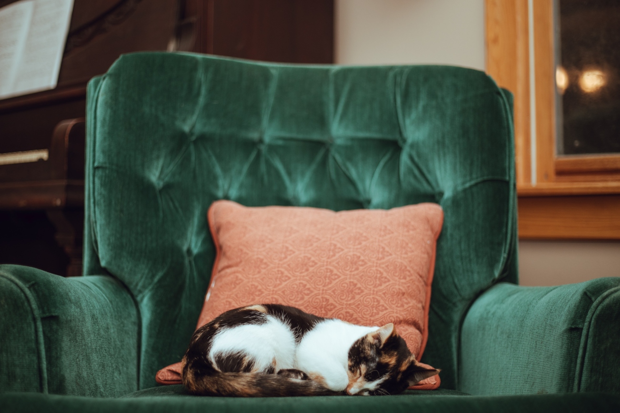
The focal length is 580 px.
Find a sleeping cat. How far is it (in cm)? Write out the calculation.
Position in the image: (295, 356)
Edges: (187, 352), (438, 371)
Size in the image = √((438 - 187)² + (371 - 352)²) = 252 px
Physical size ≈ 35.6 cm
Depth = focal length · physical size / size in the image = 580 · 35.6 / 252 = 81.9 cm
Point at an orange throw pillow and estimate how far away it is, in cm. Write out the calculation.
Position in the image: (325, 265)
Edges: (216, 262), (431, 270)
Size in the image = √((431 - 216)² + (270 - 262)²) = 215 px
Physical size ≈ 36.3 cm
Depth = focal length · physical size / size in the image = 580 · 36.3 / 215 = 97.9 cm
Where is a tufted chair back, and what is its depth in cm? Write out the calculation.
Position in the image: (295, 164)
Edges: (87, 176), (512, 170)
Size in the image = √((512 - 87)² + (176 - 170)²) = 425 px
Physical size ≈ 83.4 cm
Depth = focal length · physical size / size in the image = 580 · 83.4 / 425 = 113.8 cm
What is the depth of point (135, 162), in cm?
107.7
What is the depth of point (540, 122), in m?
1.44
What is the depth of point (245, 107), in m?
1.19
